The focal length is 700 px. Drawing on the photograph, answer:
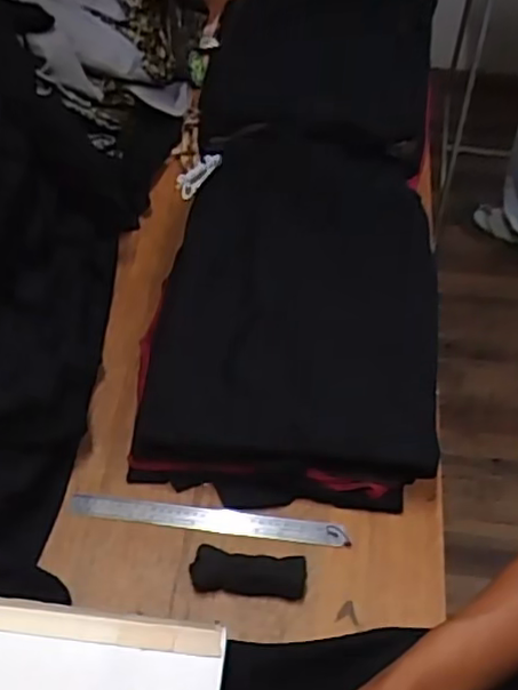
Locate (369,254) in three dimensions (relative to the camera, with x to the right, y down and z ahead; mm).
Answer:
(161, -117, 1054)

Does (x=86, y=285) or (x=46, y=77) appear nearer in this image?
(x=86, y=285)

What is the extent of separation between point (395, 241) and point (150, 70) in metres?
0.47

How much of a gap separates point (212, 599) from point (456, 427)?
123.7cm

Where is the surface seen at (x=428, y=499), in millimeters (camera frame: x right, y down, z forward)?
(208, 192, 833)

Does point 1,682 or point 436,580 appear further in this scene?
point 436,580

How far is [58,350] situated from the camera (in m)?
0.86

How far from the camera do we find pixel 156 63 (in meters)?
1.22

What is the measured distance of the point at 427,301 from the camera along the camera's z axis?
1.01 meters

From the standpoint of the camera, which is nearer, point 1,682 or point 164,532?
point 1,682

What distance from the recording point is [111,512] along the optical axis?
808 millimetres

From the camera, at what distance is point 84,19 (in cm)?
114.4

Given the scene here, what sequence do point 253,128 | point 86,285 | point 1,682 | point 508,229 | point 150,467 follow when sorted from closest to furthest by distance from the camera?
1. point 1,682
2. point 150,467
3. point 86,285
4. point 253,128
5. point 508,229

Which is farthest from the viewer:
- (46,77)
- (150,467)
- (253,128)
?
(253,128)

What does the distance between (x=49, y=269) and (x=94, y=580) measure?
1.286ft

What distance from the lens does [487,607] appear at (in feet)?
1.41

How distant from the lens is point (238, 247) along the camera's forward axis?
103.4cm

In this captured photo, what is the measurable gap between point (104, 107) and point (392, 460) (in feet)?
2.23

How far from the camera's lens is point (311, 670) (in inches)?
25.98

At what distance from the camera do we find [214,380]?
84.1 cm

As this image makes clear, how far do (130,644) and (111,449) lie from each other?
341mm

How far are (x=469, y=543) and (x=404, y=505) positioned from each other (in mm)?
920

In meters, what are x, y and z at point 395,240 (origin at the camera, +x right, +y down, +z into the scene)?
(0.200, -0.139, 1.077)
